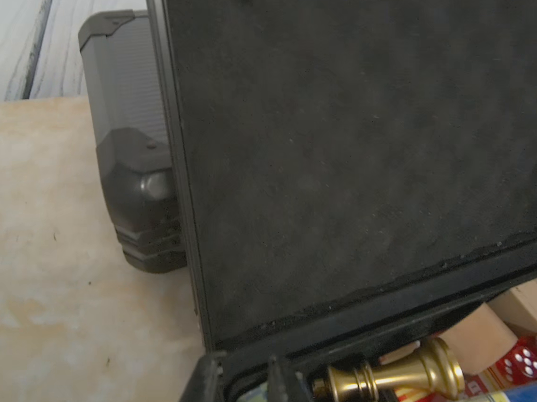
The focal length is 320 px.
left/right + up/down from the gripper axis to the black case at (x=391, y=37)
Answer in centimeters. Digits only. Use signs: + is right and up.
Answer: (7.6, 7.8)
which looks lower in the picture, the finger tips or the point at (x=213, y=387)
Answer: the point at (x=213, y=387)
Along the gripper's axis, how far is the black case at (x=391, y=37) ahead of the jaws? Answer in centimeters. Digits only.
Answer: 10.2
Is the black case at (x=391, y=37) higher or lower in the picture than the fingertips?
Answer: higher
